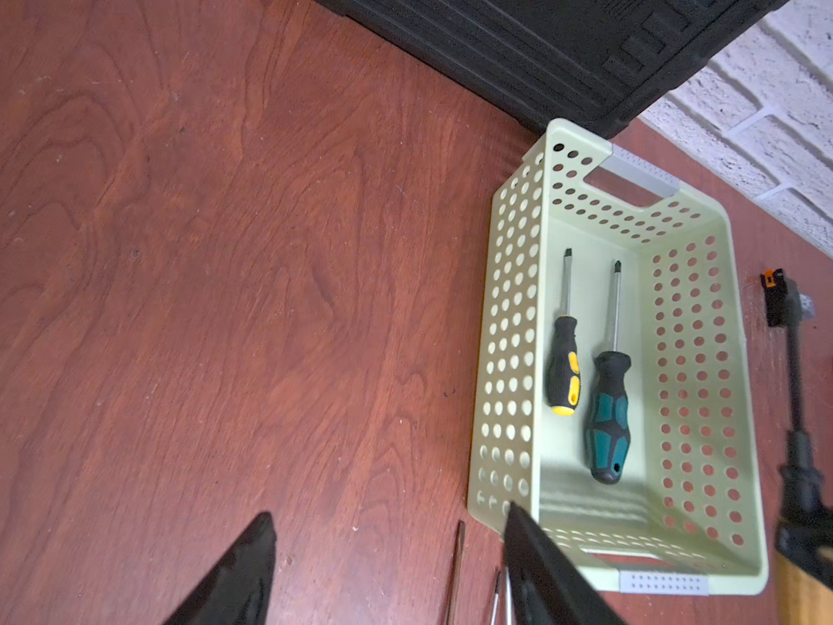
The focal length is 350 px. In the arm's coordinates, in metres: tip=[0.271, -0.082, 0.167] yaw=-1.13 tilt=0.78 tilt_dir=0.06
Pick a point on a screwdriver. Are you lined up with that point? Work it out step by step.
Screwdriver: pixel (563, 383)
Where the gripper would land, going straight down: (309, 458)
Gap right in the picture ≈ 0.204 m
Gap up in the picture ≈ 0.050 m
Picture right, in the arm's axes = (cos(yaw), sin(yaw)) = (cos(-1.13), sin(-1.13)) = (0.427, -0.904)
Picture up, in the arm's axes = (-sin(yaw), cos(yaw)) = (0.904, 0.427)
Move = gap right · picture right + gap up · picture up = 0.204 · (0.427, -0.904) + 0.050 · (0.904, 0.427) = (0.132, -0.163) m
Goal = tip + move = (0.271, -0.082) + (0.132, -0.163) = (0.403, -0.245) m
Distance to move = √(0.132² + (-0.163)²) = 0.210 m
Lined up (within 0.02 m)? 0.210 ≥ 0.02, so no
